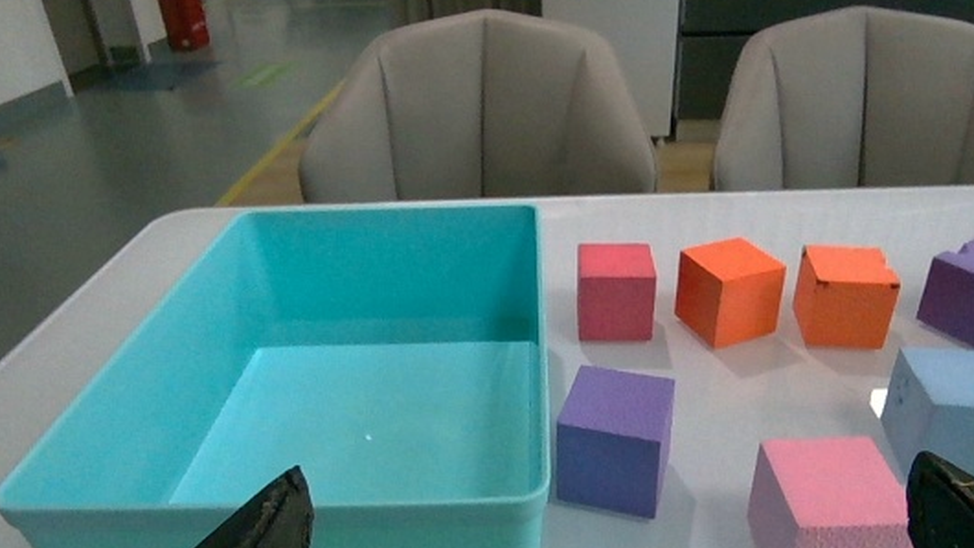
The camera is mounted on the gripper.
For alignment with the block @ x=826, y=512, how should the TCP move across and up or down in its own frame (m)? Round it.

0.13m right and 0.18m down

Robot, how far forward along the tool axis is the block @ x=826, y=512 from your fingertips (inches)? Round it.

7in

